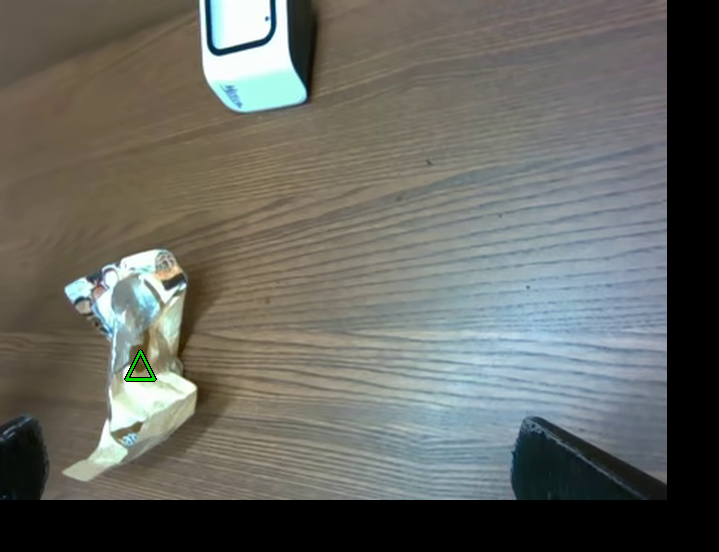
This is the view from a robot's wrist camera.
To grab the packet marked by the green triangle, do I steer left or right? left
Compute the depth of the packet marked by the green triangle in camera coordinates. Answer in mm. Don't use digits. four hundred four millimetres
